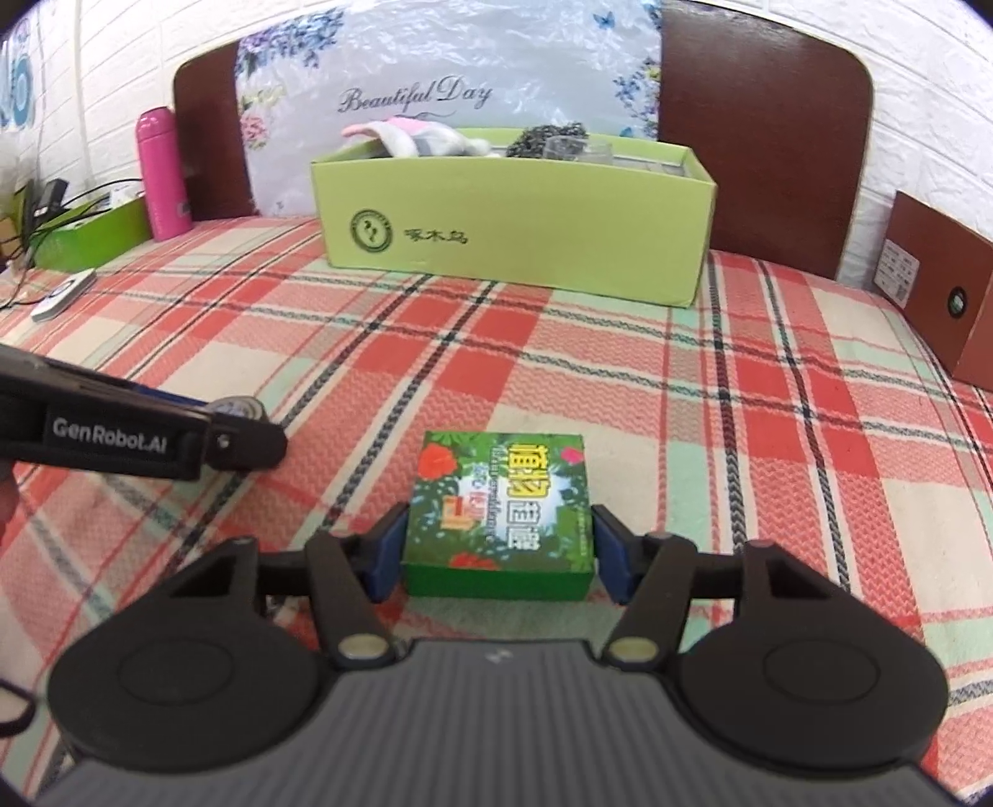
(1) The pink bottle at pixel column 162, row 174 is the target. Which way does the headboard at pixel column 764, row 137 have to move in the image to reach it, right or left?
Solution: left
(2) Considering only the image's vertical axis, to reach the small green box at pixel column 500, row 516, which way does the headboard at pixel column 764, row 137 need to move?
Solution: down
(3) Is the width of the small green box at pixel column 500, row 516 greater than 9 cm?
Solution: nope
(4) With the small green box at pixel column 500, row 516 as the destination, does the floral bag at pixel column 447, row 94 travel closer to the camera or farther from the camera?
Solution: closer
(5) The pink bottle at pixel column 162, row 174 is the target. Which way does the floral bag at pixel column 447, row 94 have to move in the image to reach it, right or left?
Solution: left
